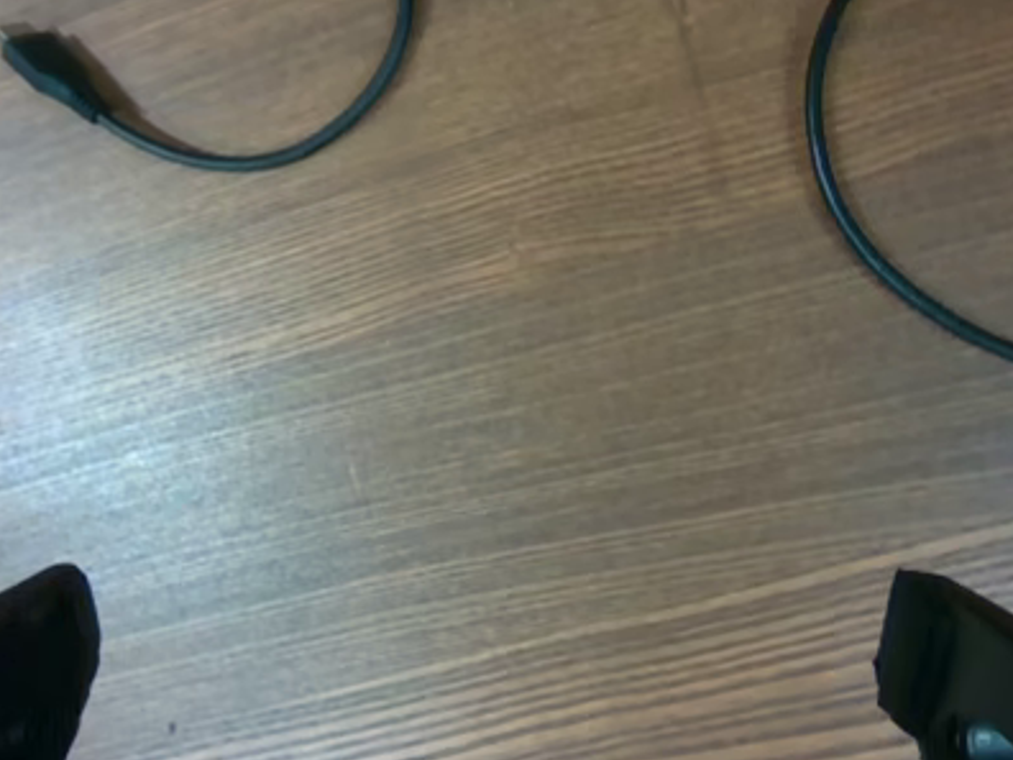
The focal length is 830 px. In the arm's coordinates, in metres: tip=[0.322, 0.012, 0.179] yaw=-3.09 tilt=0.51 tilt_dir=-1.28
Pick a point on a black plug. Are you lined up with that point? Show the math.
Black plug: pixel (39, 55)
Spot straight below the gripper: (576, 448)
Offset right in the image ≈ -0.199 m
Offset up in the image ≈ 0.142 m
Image right, in the arm's axes = (cos(yaw), sin(yaw)) = (cos(-3.09), sin(-3.09)) = (-0.999, -0.052)
Image up, in the arm's axes = (-sin(yaw), cos(yaw)) = (0.052, -0.999)
Move = offset right · image right + offset up · image up = -0.199 · (-0.999, -0.052) + 0.142 · (0.052, -0.999) = (0.206, -0.132) m
Goal = tip + move = (0.322, 0.012) + (0.206, -0.132) = (0.528, -0.120) m
Length of the move = √(0.206² + (-0.132)²) = 0.245 m
Lined up (within 0.02 m)? 0.245 ≥ 0.02, so no
